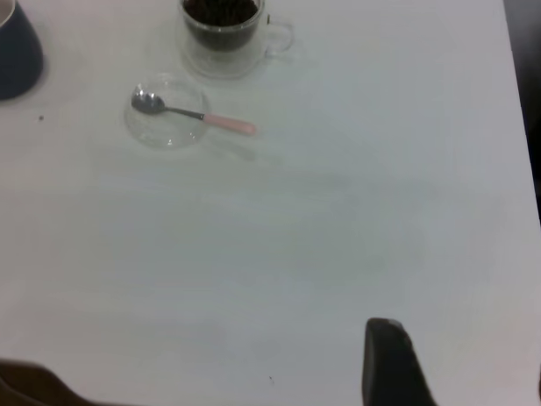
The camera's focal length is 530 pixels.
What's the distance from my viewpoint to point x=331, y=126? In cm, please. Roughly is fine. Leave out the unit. 57
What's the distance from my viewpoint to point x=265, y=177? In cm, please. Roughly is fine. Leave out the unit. 53
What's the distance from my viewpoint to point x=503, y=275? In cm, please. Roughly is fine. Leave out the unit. 50
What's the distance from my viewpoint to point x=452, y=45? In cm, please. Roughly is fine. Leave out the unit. 64
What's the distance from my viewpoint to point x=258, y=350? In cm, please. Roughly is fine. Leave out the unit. 45
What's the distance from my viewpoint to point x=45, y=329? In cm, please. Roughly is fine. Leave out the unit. 45
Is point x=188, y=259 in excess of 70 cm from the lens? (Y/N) N
